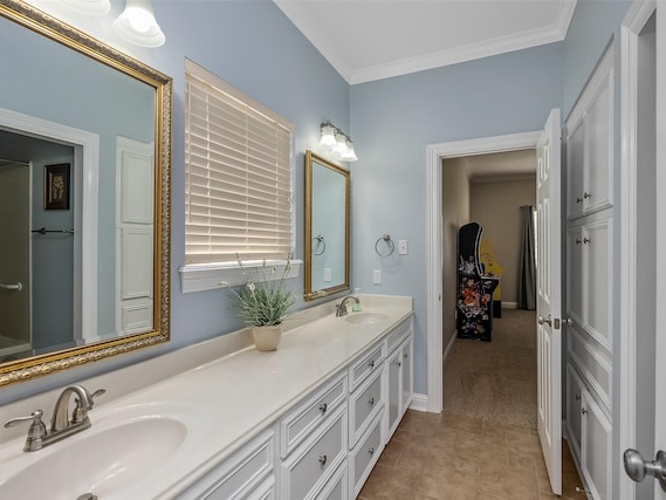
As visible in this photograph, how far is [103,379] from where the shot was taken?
114 centimetres

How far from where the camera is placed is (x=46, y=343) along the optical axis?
102cm

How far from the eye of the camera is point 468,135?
8.81 feet

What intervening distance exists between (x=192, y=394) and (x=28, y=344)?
1.57 feet

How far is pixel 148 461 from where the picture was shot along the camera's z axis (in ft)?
3.35

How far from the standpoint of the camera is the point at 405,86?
9.41 ft

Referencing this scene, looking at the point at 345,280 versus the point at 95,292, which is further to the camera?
the point at 345,280

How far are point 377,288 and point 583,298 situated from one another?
143 centimetres

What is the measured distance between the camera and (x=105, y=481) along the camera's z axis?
97 centimetres

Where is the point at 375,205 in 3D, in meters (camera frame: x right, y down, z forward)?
(0.34, -0.36, 2.96)

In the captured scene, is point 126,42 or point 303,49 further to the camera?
point 303,49

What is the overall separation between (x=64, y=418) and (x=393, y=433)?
6.60ft

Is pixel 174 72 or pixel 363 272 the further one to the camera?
pixel 363 272

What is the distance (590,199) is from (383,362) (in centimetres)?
135

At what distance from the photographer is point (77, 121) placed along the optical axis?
1105mm

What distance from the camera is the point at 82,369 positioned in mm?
1104

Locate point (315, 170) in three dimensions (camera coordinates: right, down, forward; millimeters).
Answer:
(-119, -540, 2481)

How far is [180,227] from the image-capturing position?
1.47 m

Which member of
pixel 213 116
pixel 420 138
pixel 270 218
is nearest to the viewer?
pixel 213 116

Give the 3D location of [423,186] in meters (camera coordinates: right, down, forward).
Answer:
(0.69, -0.48, 2.80)

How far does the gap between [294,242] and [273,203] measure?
30cm

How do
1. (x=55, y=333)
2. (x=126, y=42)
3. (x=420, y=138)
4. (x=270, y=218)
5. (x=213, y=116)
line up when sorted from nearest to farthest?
1. (x=55, y=333)
2. (x=126, y=42)
3. (x=213, y=116)
4. (x=270, y=218)
5. (x=420, y=138)

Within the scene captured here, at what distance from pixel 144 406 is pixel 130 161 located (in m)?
0.80
